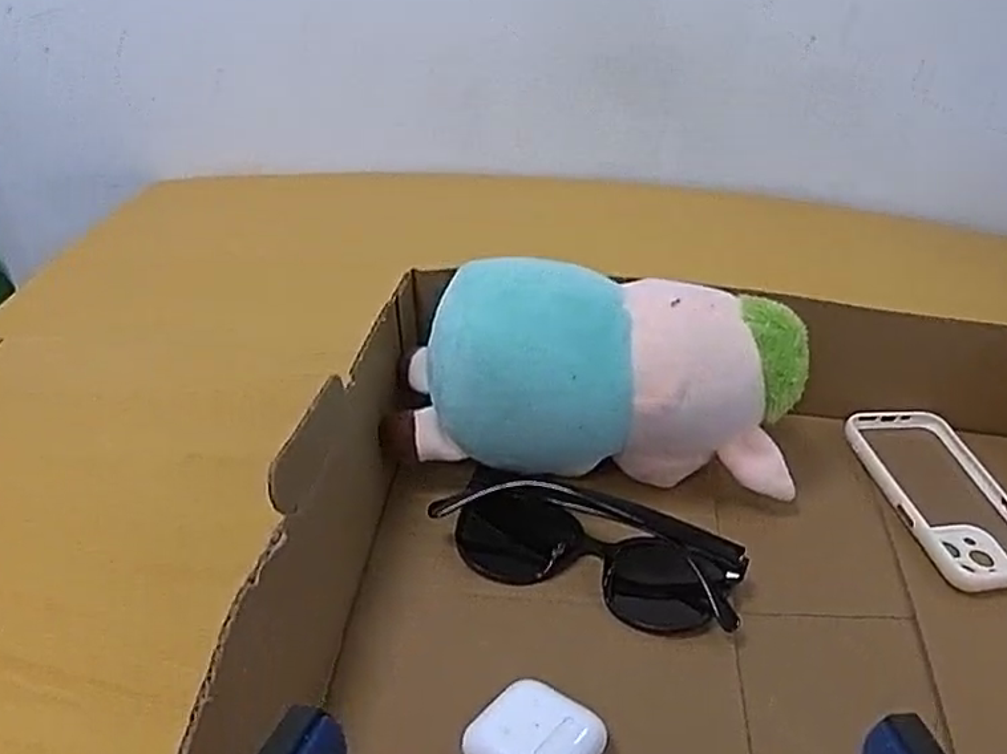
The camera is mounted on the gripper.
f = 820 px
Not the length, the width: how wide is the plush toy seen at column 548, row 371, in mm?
I'd put it at 88 mm.
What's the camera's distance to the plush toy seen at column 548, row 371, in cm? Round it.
Looks like 35 cm.
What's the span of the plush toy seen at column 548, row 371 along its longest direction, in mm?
around 185 mm
